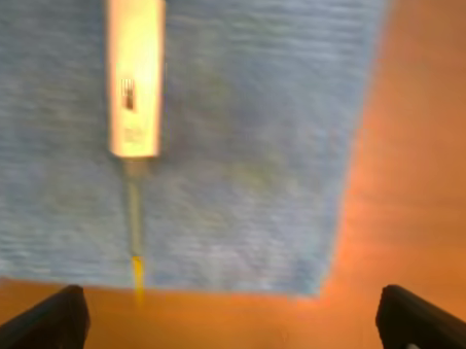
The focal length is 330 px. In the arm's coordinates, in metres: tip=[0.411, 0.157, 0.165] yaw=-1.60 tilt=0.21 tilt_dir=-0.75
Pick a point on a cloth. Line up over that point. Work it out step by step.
Cloth: at (269, 55)
Going straight down, the gripper lands at: (208, 161)
Error right in the image ≈ 0.045 m
Error up in the image ≈ 0.077 m
Image right, in the arm's axes = (cos(yaw), sin(yaw)) = (cos(-1.60), sin(-1.60)) = (-0.029, -1.000)
Image up, in the arm's axes = (-sin(yaw), cos(yaw)) = (1.000, -0.029)
Move = error right × image right + error up × image up = 0.045 × (-0.029, -1.000) + 0.077 × (1.000, -0.029) = (0.076, -0.047) m
New position = tip + move = (0.411, 0.157) + (0.076, -0.047) = (0.487, 0.110) m
Distance to move = √(0.076² + (-0.047)²) = 0.089 m
Already lined up (within 0.02 m)? 0.089 ≥ 0.02, so no
